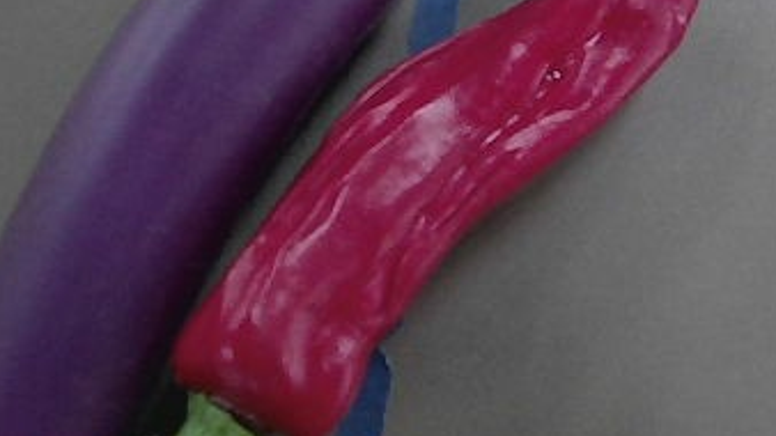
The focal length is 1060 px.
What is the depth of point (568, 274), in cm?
23.6
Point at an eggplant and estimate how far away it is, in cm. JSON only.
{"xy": [214, 69], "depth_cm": 20.5}
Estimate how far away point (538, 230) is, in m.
0.238
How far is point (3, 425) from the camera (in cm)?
19.0
